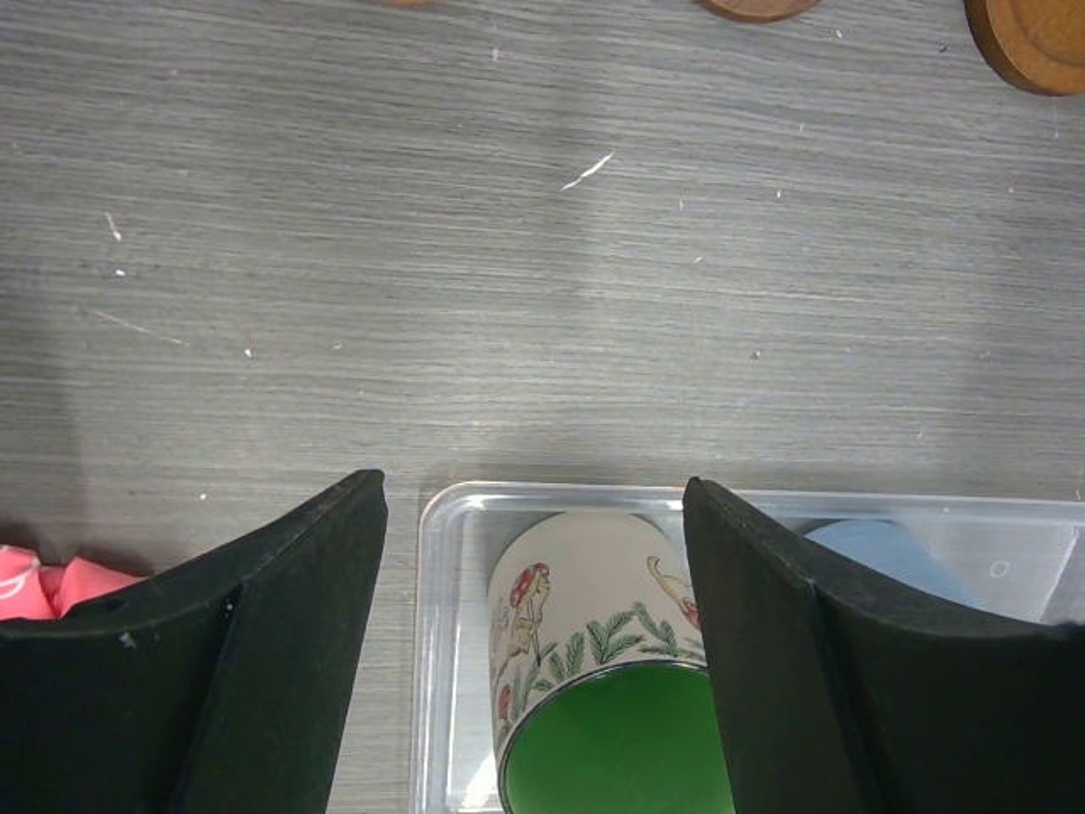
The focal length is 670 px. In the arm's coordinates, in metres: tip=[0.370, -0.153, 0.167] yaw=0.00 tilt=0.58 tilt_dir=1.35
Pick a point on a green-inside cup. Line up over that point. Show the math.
Green-inside cup: pixel (623, 741)
Going straight down, the gripper lands at: (489, 341)
Gap right in the image ≈ 0.055 m
Gap up in the image ≈ -0.173 m
Image right, in the arm's axes = (cos(yaw), sin(yaw)) = (cos(0.00), sin(0.00)) = (1.000, 0.000)
Image up, in the arm's axes = (-sin(yaw), cos(yaw)) = (0.000, 1.000)
Move = gap right · image right + gap up · image up = 0.055 · (1.000, 0.000) + (-0.173) · (0.000, 1.000) = (0.055, -0.173) m
New position = tip + move = (0.370, -0.153) + (0.055, -0.173) = (0.425, -0.326) m
Distance to move = √(0.055² + (-0.173)²) = 0.182 m
Already lined up (within 0.02 m)? 0.182 ≥ 0.02, so no
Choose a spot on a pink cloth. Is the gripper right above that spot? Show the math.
Pink cloth: pixel (36, 592)
Going straight down, the gripper lands at: (489, 341)
Gap right in the image ≈ -0.197 m
Gap up in the image ≈ -0.102 m
Image right, in the arm's axes = (cos(yaw), sin(yaw)) = (cos(0.00), sin(0.00)) = (1.000, 0.000)
Image up, in the arm's axes = (-sin(yaw), cos(yaw)) = (0.000, 1.000)
Move = gap right · image right + gap up · image up = -0.197 · (1.000, 0.000) + (-0.102) · (0.000, 1.000) = (-0.197, -0.102) m
New position = tip + move = (0.370, -0.153) + (-0.197, -0.102) = (0.173, -0.255) m
Distance to move = √((-0.197)² + (-0.102)²) = 0.222 m
Lined up (within 0.02 m)? 0.222 ≥ 0.02, so no
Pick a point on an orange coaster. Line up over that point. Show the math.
Orange coaster: pixel (1029, 41)
Going straight down, the gripper lands at: (489, 341)
Gap right in the image ≈ 0.215 m
Gap up in the image ≈ 0.122 m
Image right, in the arm's axes = (cos(yaw), sin(yaw)) = (cos(0.00), sin(0.00)) = (1.000, 0.000)
Image up, in the arm's axes = (-sin(yaw), cos(yaw)) = (0.000, 1.000)
Move = gap right · image right + gap up · image up = 0.215 · (1.000, 0.000) + 0.122 · (0.000, 1.000) = (0.215, 0.122) m
New position = tip + move = (0.370, -0.153) + (0.215, 0.122) = (0.585, -0.031) m
Distance to move = √(0.215² + 0.122²) = 0.247 m
Already lined up (within 0.02 m)? 0.247 ≥ 0.02, so no
